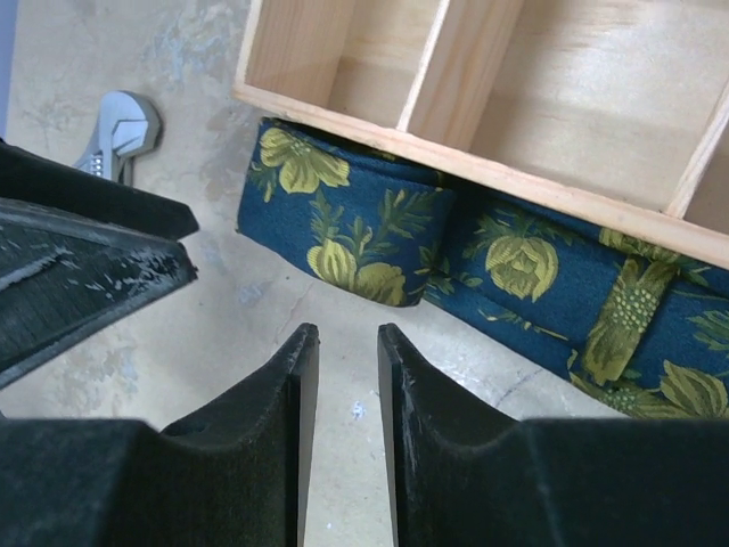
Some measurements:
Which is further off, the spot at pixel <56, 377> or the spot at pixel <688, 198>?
The spot at pixel <56, 377> is more distant.
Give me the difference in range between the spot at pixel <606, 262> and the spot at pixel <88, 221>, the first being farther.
Just about 2.5 centimetres.
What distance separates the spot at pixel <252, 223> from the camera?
I'd say 18.7 centimetres.
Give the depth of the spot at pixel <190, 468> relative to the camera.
Depth: 4.4 centimetres.
